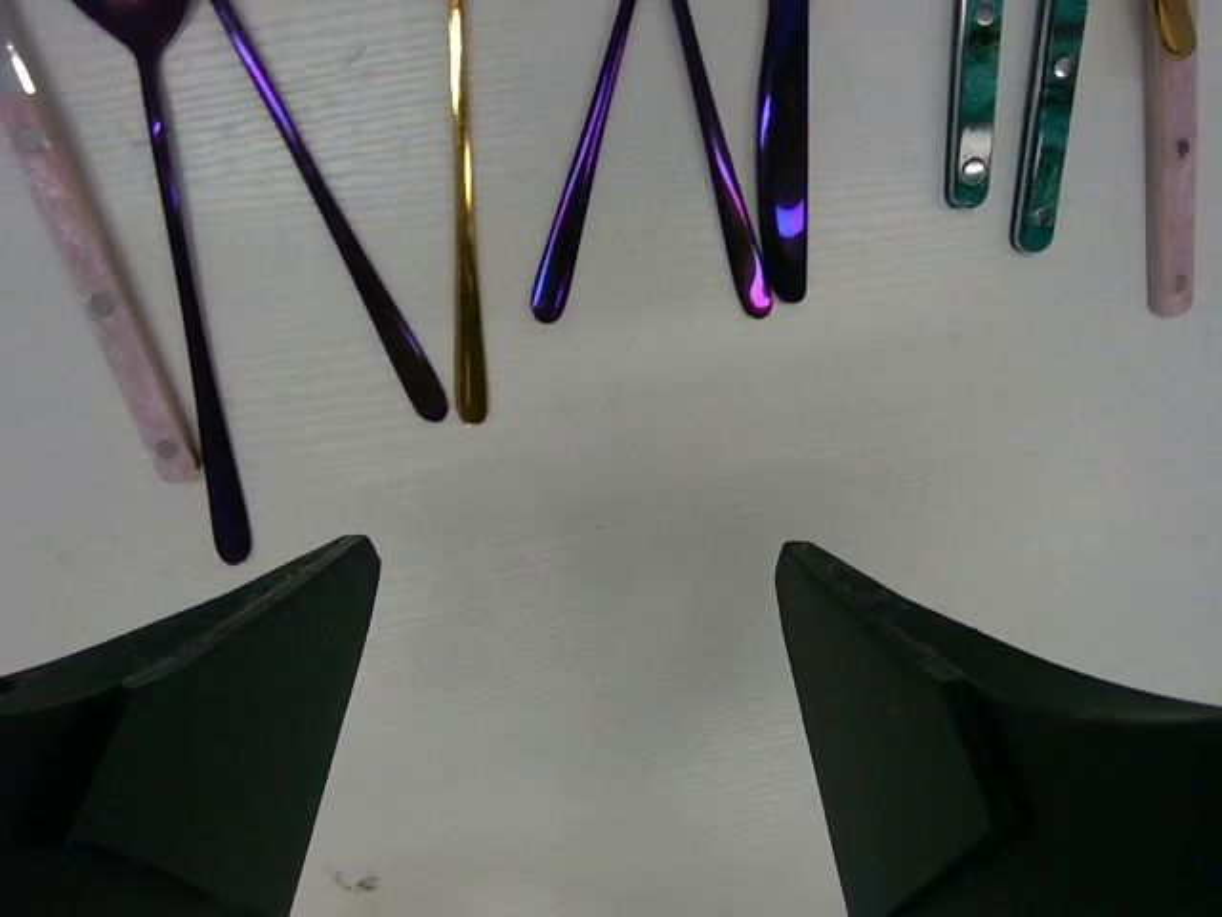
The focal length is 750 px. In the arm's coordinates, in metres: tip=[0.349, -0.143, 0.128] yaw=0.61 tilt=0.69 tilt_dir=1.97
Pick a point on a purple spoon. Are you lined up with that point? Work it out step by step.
Purple spoon: pixel (149, 37)
Where the gripper would land if lowered vertically: (533, 454)
Offset right in the image ≈ -0.106 m
Offset up in the image ≈ 0.121 m
Image right, in the arm's axes = (cos(yaw), sin(yaw)) = (cos(0.61), sin(0.61)) = (0.820, 0.573)
Image up, in the arm's axes = (-sin(yaw), cos(yaw)) = (-0.573, 0.820)
Move = offset right × image right + offset up × image up = -0.106 × (0.820, 0.573) + 0.121 × (-0.573, 0.820) = (-0.156, 0.038) m
Target = tip + move = (0.349, -0.143) + (-0.156, 0.038) = (0.193, -0.105) m
Distance to move = √((-0.156)² + 0.038²) = 0.161 m
Lined up (within 0.02 m)? 0.161 ≥ 0.02, so no
